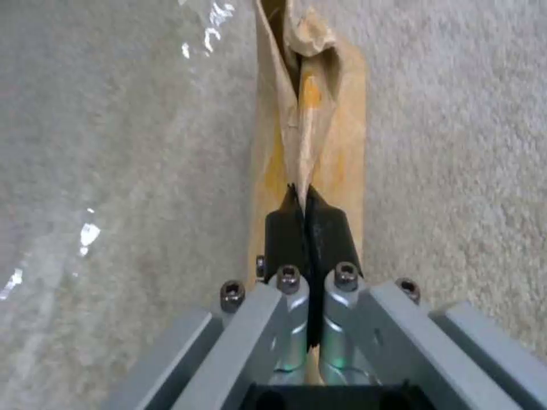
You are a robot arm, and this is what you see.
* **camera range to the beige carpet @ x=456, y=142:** 20 centimetres
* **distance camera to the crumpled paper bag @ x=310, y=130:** 13 centimetres
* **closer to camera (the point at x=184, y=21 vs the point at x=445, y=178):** The point at x=445, y=178
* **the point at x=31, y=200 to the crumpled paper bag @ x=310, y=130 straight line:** 21 centimetres
